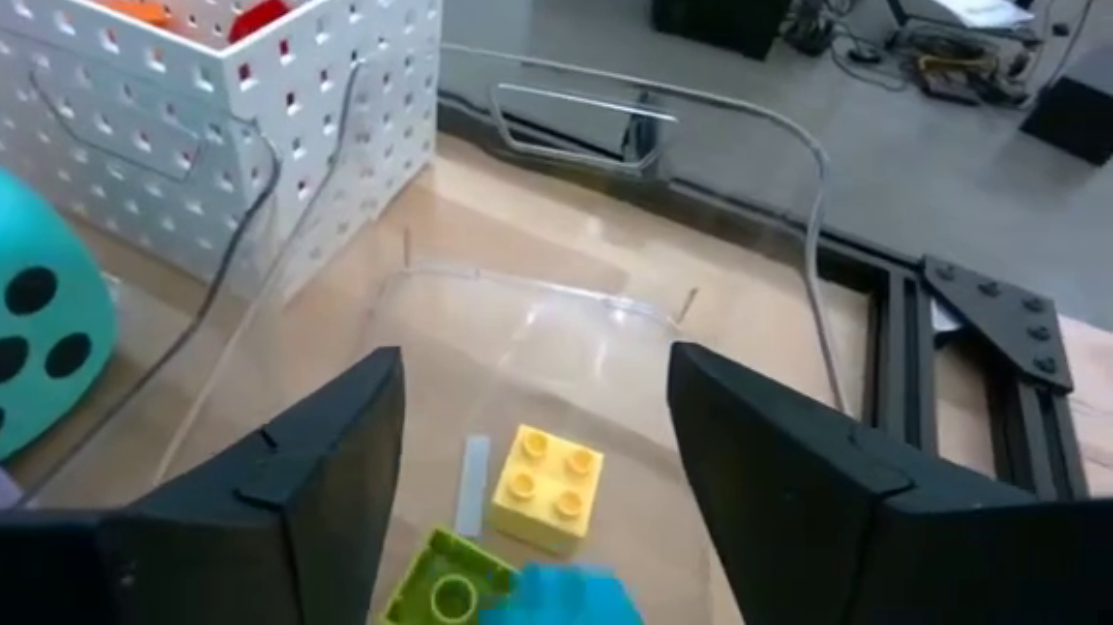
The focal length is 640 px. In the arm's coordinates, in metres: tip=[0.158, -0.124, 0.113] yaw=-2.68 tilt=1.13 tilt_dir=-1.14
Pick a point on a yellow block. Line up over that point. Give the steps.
Yellow block: at (542, 500)
Where the gripper would land: (500, 595)
Gap right in the picture ≈ 0.015 m
Gap up in the picture ≈ 0.033 m
Picture right, in the arm's axes = (cos(yaw), sin(yaw)) = (cos(-2.68), sin(-2.68)) = (-0.895, -0.445)
Picture up, in the arm's axes = (-sin(yaw), cos(yaw)) = (0.445, -0.895)
Move = gap right × picture right + gap up × picture up = 0.015 × (-0.895, -0.445) + 0.033 × (0.445, -0.895) = (0.001, -0.036) m
Goal = tip + move = (0.158, -0.124) + (0.001, -0.036) = (0.159, -0.160) m
Length of the move = √(0.001² + (-0.036)²) = 0.036 m
Lined up before the move (within 0.02 m)? 0.036 ≥ 0.02, so no
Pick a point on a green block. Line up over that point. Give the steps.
Green block: at (457, 583)
Where the gripper would land: (500, 595)
Gap right in the picture ≈ -0.013 m
Gap up in the picture ≈ 0.002 m
Picture right, in the arm's axes = (cos(yaw), sin(yaw)) = (cos(-2.68), sin(-2.68)) = (-0.895, -0.445)
Picture up, in the arm's axes = (-sin(yaw), cos(yaw)) = (0.445, -0.895)
Move = gap right × picture right + gap up × picture up = -0.013 × (-0.895, -0.445) + 0.002 × (0.445, -0.895) = (0.013, 0.004) m
Goal = tip + move = (0.158, -0.124) + (0.013, 0.004) = (0.171, -0.120) m
Length of the move = √(0.013² + 0.004²) = 0.014 m
Lined up before the move (within 0.02 m)? 0.014 < 0.02, so yes
